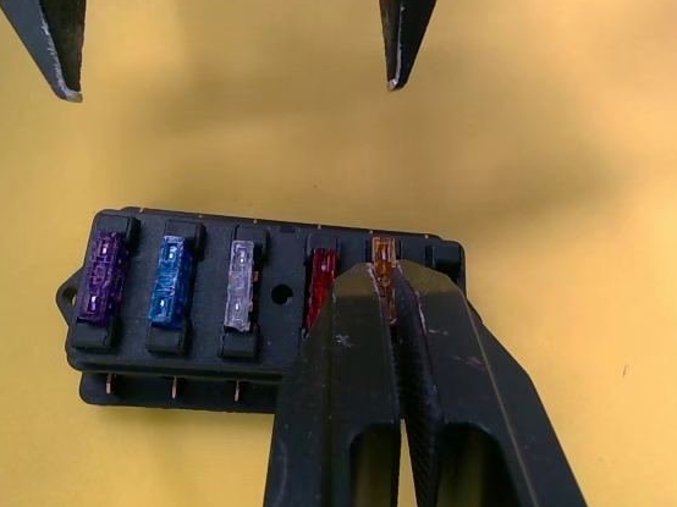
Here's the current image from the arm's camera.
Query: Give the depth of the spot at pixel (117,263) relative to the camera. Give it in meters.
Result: approx. 0.115 meters
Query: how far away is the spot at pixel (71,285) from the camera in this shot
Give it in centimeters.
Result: approx. 12.2 centimeters
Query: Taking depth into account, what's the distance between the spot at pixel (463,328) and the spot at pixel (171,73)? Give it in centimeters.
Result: approx. 13.2 centimeters
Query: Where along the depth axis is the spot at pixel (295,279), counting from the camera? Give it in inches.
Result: approx. 4.8 inches
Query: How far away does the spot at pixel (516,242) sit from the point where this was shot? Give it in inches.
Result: approx. 6.1 inches
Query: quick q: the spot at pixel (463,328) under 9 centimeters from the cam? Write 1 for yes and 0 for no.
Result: 1
